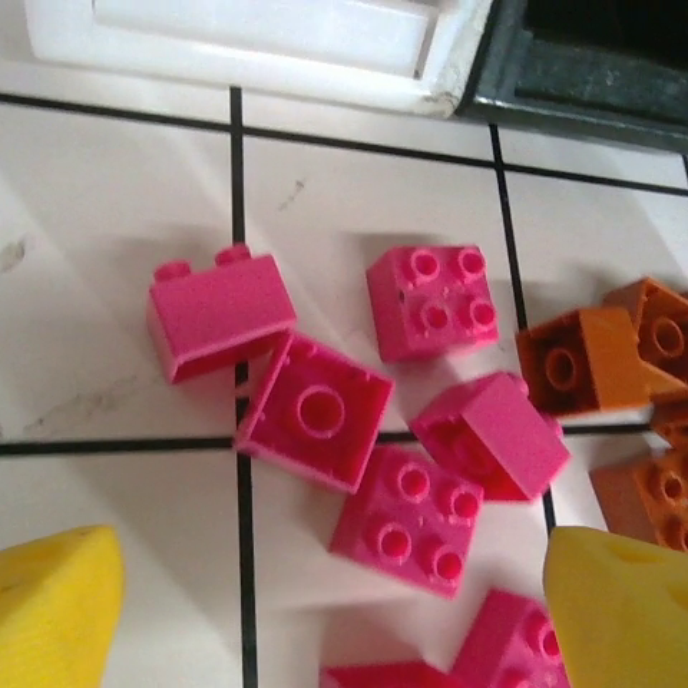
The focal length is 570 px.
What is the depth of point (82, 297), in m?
0.156
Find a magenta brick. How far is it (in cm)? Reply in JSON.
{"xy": [480, 429], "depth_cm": 14.8}
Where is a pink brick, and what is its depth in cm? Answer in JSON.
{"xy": [407, 522], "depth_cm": 14.8}
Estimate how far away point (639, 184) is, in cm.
23.5
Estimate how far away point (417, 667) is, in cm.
15.4
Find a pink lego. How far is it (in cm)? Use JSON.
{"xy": [433, 308], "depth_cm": 16.3}
